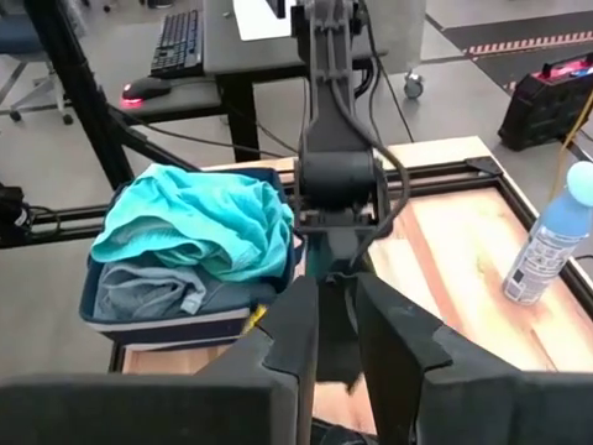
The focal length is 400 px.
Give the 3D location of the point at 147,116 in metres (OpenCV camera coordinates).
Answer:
(-0.363, -0.257, 0.966)

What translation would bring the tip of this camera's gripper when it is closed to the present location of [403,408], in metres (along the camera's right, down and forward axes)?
(0.009, 0.014, -0.039)

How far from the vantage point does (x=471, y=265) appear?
714mm

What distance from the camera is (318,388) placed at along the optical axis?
57.9cm

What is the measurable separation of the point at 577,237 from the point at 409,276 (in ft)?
0.85

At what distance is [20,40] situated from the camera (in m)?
2.11

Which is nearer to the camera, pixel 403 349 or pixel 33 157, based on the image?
pixel 403 349

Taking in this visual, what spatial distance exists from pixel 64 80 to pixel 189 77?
0.54 m

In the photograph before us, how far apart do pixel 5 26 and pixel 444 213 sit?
2595mm

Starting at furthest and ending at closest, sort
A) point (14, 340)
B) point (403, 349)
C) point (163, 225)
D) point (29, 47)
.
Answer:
1. point (29, 47)
2. point (14, 340)
3. point (163, 225)
4. point (403, 349)

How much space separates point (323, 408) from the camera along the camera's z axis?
0.56m

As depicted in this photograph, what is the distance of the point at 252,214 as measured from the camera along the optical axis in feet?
1.88

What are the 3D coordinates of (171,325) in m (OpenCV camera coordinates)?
(-0.169, 0.139, 0.534)

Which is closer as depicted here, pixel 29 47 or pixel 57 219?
pixel 57 219

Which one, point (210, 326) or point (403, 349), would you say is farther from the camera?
point (210, 326)

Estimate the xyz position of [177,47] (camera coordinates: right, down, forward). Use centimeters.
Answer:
(-34.0, -49.8, 113.0)

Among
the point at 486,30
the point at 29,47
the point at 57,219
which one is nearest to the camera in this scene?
the point at 57,219

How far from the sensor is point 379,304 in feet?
0.27

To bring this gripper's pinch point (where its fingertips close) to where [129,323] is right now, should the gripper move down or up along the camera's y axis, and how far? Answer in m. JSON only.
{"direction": "down", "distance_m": 0.113}

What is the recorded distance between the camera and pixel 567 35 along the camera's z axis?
336.3 centimetres

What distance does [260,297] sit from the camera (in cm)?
54.6

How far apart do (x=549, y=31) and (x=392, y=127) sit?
6.942 feet

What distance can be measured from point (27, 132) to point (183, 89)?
1888mm

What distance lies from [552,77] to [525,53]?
1.25m

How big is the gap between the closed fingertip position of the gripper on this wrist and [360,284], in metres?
0.01

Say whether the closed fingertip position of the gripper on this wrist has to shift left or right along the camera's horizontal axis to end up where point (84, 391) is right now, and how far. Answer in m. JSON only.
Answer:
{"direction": "left", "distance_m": 0.028}

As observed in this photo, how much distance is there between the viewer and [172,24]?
1259 millimetres
